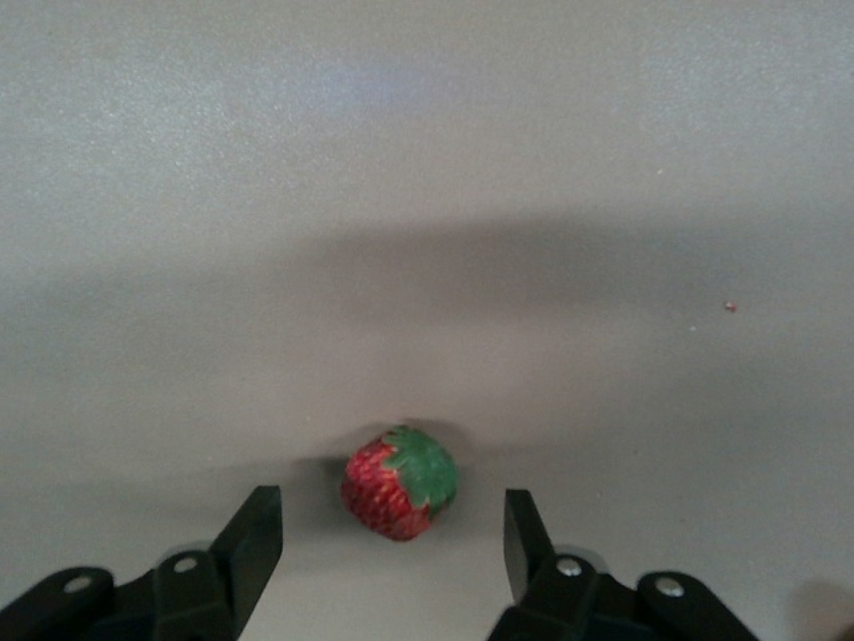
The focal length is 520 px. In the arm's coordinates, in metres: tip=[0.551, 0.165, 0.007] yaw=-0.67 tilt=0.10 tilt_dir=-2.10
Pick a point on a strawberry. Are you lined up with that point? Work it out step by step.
Strawberry: pixel (398, 486)
Going straight down, the gripper lands at: (396, 510)
Gap right in the picture ≈ 0.002 m
Gap up in the picture ≈ 0.015 m
Picture right, in the arm's axes = (cos(yaw), sin(yaw)) = (cos(-0.67), sin(-0.67)) = (0.784, -0.621)
Picture up, in the arm's axes = (-sin(yaw), cos(yaw)) = (0.621, 0.784)
Move = gap right × picture right + gap up × picture up = 0.002 × (0.784, -0.621) + 0.015 × (0.621, 0.784) = (0.011, 0.011) m
Goal = tip + move = (0.551, 0.165) + (0.011, 0.011) = (0.562, 0.176) m
Length of the move = √(0.011² + 0.011²) = 0.016 m
Lined up (within 0.02 m)? 0.016 < 0.02, so yes
